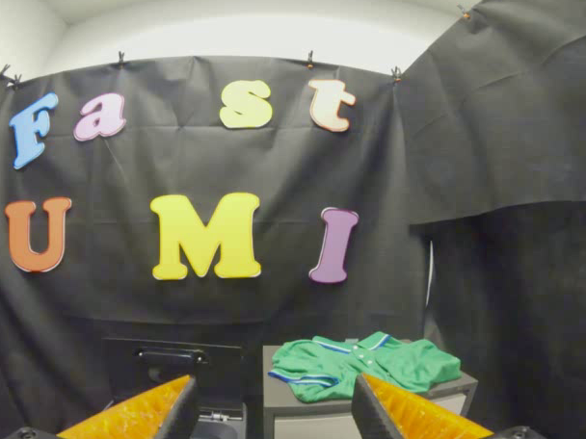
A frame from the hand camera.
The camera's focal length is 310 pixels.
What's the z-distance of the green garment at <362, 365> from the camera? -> roughly 526 mm
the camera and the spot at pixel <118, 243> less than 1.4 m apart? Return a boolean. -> true
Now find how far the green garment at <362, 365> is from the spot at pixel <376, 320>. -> roughly 549 mm
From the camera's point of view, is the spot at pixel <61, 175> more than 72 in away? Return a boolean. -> false
